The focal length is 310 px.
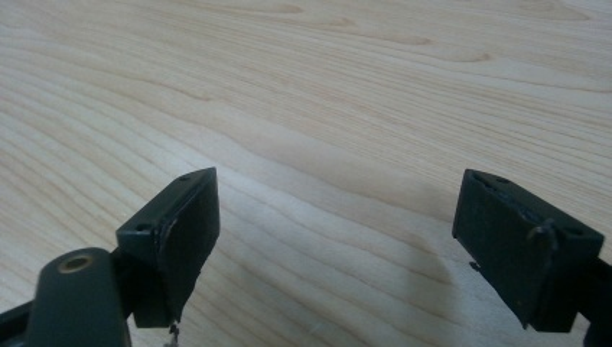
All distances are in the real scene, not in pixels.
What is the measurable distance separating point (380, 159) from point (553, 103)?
0.305 ft

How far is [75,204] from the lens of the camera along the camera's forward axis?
128mm

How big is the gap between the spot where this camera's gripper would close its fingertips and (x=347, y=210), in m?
0.014

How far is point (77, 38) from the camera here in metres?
0.198

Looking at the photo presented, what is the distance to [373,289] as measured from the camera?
0.343 ft

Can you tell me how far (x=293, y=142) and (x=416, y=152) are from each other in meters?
0.054

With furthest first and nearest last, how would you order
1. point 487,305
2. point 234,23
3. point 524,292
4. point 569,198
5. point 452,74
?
point 234,23, point 452,74, point 569,198, point 487,305, point 524,292

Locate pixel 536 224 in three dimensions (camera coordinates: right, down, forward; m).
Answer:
(0.049, 0.011, 0.066)

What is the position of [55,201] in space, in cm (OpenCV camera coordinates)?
(-10.4, 1.2, 12.9)

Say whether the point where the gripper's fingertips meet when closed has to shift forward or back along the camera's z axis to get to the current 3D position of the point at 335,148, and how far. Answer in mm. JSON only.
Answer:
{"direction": "forward", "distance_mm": 27}

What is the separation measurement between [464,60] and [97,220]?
0.193 meters

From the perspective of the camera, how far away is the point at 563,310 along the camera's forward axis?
2.58 inches

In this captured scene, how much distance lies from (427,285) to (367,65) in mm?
116

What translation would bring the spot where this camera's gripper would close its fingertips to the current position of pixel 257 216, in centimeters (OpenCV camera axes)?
(-2.7, 1.0, 0.9)

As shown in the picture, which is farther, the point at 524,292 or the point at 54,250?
the point at 54,250

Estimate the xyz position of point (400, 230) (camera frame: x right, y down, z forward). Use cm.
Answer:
(3.5, 2.1, 11.6)

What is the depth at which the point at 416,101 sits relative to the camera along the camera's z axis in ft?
0.503

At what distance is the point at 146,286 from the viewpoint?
0.216ft

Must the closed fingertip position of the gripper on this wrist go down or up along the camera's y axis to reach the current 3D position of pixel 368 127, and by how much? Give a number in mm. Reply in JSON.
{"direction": "up", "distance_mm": 27}

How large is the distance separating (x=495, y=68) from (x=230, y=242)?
0.526 feet

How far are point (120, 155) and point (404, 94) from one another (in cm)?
13.8

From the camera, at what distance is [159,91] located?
0.166m

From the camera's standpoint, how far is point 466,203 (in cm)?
8.9

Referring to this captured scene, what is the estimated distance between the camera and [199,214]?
0.083 meters

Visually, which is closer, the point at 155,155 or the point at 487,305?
the point at 487,305

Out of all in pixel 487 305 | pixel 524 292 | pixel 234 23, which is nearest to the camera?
pixel 524 292

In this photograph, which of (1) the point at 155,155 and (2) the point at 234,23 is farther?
(2) the point at 234,23
